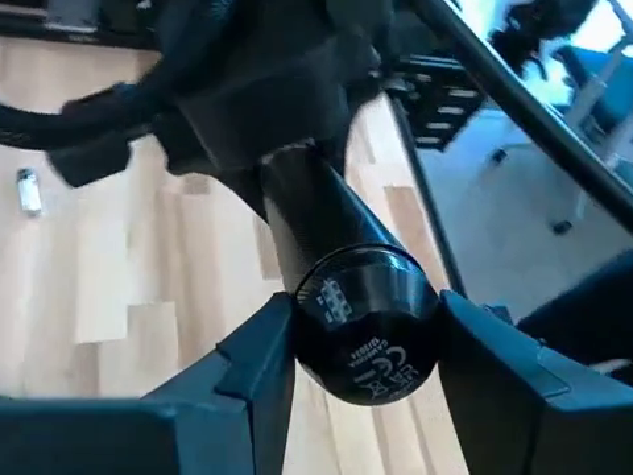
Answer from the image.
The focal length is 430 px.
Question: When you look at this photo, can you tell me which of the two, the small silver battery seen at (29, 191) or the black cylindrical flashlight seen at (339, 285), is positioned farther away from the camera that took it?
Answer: The small silver battery

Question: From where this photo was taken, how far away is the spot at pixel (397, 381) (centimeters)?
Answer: Roughly 9cm

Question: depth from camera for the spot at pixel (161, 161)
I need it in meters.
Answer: Roughly 0.47m

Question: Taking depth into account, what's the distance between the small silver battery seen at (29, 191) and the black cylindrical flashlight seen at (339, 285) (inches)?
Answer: Roughly 17in

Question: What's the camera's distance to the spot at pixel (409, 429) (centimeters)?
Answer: Roughly 42cm

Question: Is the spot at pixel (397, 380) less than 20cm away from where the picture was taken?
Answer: Yes

